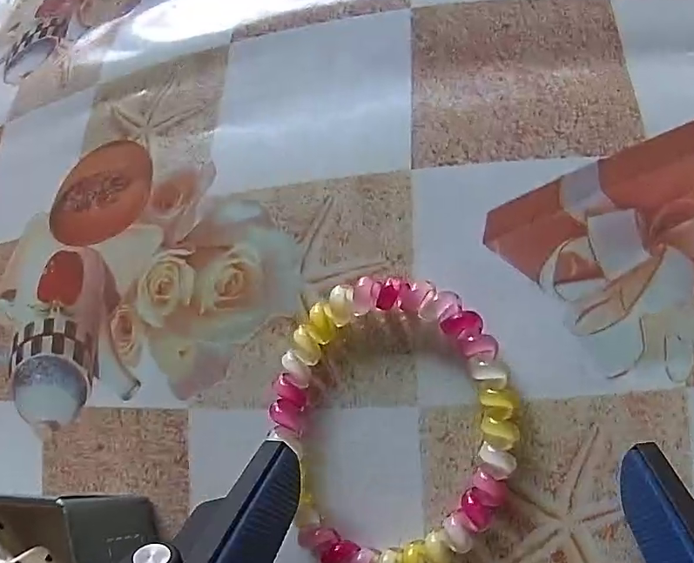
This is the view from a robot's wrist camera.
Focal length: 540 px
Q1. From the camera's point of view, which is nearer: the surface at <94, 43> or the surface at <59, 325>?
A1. the surface at <59, 325>

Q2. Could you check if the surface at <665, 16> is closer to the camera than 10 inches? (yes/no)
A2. yes

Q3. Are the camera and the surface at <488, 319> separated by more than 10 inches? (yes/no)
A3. no

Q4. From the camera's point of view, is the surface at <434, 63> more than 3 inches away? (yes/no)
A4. yes

